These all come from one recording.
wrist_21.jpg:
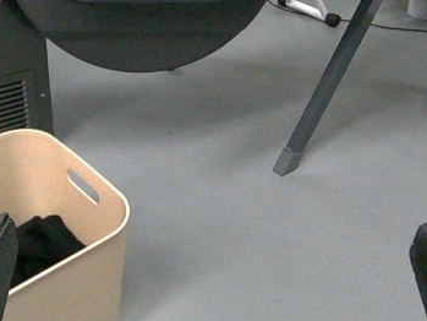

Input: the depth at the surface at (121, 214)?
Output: 589 mm
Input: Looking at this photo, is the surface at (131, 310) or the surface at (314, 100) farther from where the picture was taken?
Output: the surface at (314, 100)
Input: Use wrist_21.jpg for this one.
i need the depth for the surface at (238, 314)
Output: 754 mm
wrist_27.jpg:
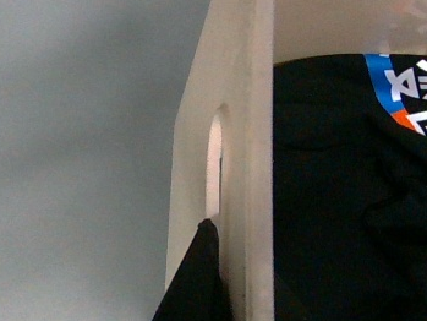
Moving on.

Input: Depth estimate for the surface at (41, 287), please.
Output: 302 mm
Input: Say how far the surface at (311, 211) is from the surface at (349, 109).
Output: 62 mm
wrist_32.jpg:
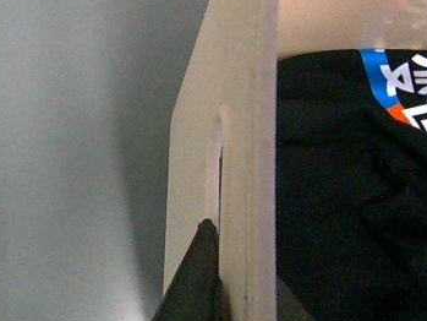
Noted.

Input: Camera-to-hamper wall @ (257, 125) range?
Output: 68 mm
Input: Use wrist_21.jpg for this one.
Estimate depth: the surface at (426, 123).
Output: 1397 mm
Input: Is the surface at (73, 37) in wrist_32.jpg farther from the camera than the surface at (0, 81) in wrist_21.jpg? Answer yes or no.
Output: no
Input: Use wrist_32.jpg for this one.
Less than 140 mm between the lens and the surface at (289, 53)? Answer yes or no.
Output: no
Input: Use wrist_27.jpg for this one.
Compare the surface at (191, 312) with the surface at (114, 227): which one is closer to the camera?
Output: the surface at (191, 312)
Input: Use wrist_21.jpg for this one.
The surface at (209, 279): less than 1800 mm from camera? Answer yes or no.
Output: yes
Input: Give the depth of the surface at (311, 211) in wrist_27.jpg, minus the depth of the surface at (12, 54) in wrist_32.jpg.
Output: -42 mm
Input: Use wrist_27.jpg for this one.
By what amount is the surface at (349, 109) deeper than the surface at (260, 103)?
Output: 218 mm
